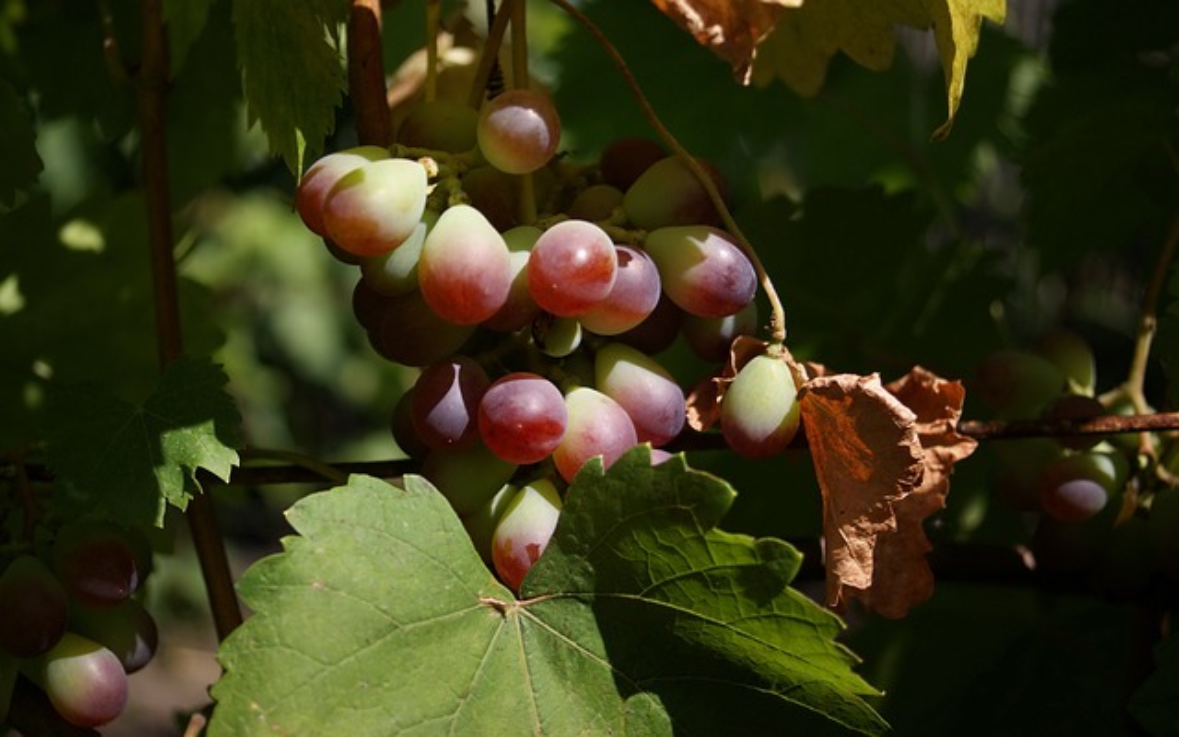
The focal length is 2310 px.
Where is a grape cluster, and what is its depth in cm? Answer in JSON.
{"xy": [538, 304], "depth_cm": 47.6}
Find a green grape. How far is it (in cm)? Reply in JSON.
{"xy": [525, 531], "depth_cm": 47.6}
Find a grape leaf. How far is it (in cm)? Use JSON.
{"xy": [881, 479], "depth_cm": 47.4}
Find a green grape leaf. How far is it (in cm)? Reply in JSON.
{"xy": [142, 443], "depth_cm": 50.3}
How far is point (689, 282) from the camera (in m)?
0.49
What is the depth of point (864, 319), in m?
0.65
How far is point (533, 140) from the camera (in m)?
0.48
